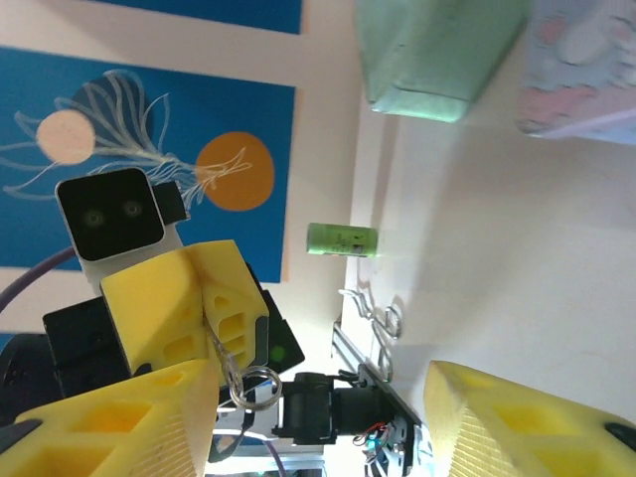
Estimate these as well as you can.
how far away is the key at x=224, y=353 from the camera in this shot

Looks like 13.9 cm.

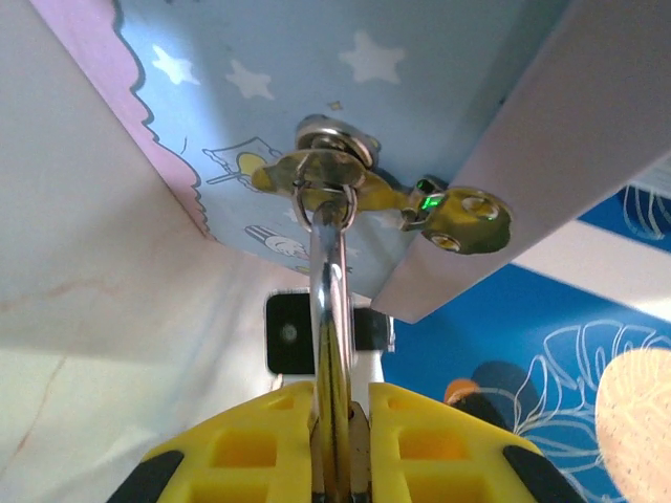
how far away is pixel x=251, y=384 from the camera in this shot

Looks like 34.1 cm.

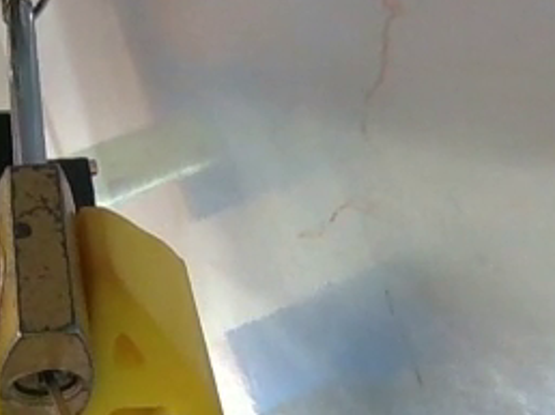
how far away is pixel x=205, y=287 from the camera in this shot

Looks like 31.9 cm.

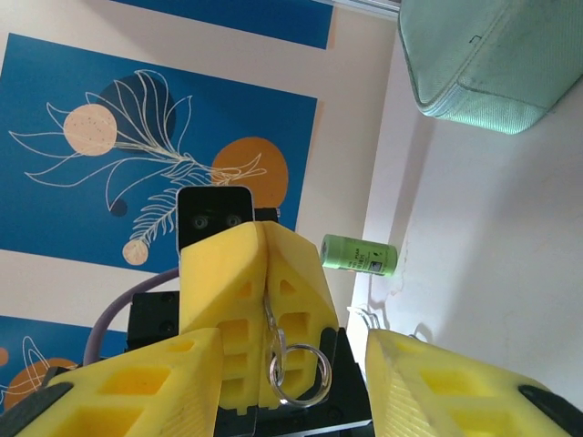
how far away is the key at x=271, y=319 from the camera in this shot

Looks like 10.4 cm.

